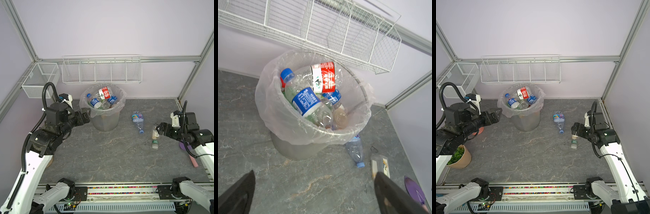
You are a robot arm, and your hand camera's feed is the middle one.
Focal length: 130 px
Tell me the sideways offset of the bin at column 295, row 152 relative to the end effector. (Unit: inches) Format: JSON Positive means right. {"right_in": -2.0}
In this picture, how far from the camera is the bin at column 295, row 152 in inches? Format: JSON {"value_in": 16.1}
